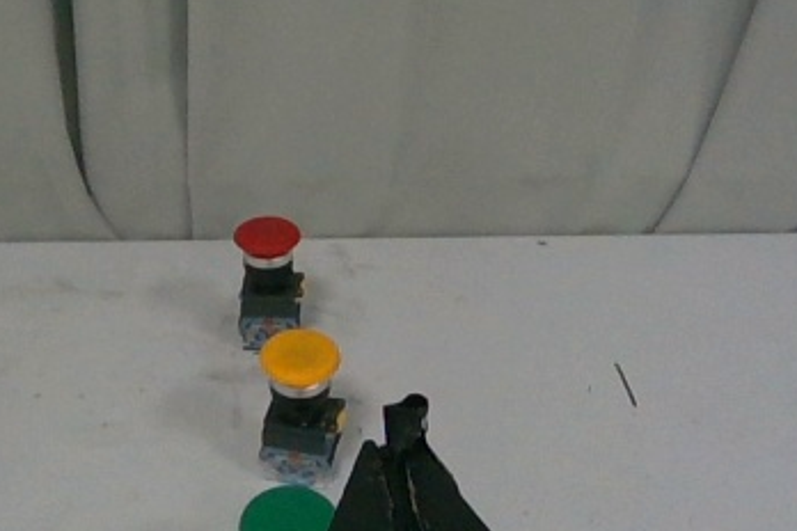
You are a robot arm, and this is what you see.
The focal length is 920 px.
closer to camera (the yellow button at (x=296, y=358) vs the red-capped button at (x=266, y=236)) ... the yellow button
Distance (the red-capped button at (x=266, y=236), the yellow button at (x=296, y=358)) ... 115 mm
the yellow button at (x=296, y=358) est. width ... 37 mm
